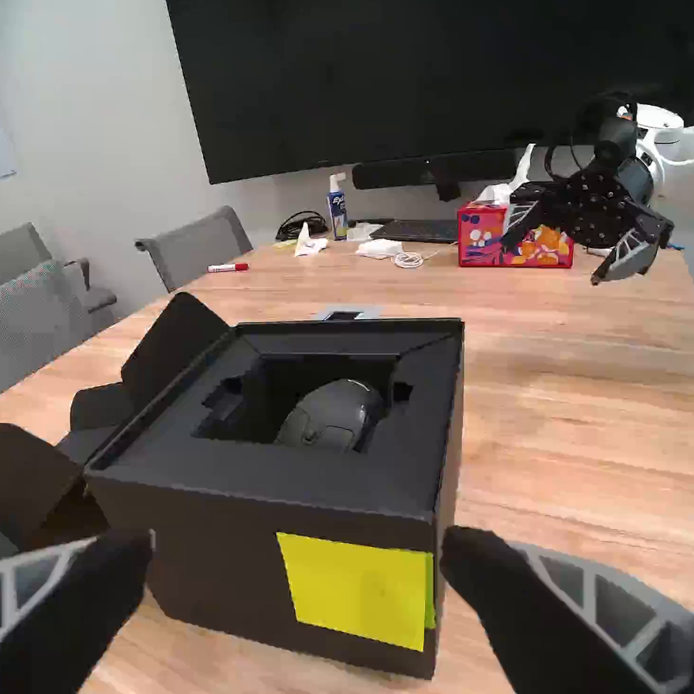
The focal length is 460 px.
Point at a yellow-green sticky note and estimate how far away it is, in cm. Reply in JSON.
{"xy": [356, 590], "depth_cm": 23.7}
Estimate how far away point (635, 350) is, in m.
0.565
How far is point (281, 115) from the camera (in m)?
1.333
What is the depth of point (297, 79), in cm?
124.6
